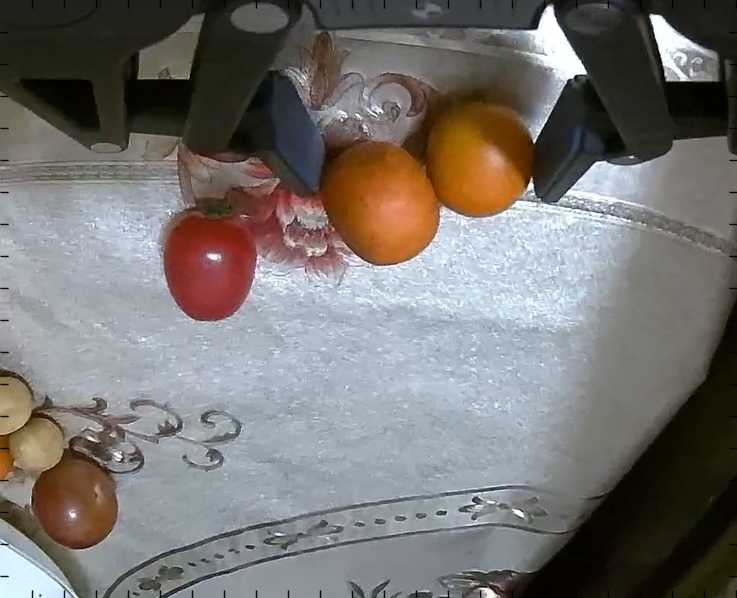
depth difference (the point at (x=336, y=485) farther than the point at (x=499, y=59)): 3.9 inches
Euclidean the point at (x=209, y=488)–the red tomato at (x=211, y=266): 5.4 inches
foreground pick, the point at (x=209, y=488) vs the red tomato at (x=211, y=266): The red tomato at (x=211, y=266)
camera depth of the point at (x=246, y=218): 7.1 inches
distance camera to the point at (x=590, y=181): 6.8 inches
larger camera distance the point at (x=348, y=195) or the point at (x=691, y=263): The point at (x=691, y=263)
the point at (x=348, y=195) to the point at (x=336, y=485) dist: 6.1 inches
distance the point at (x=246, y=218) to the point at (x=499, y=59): 3.7 inches
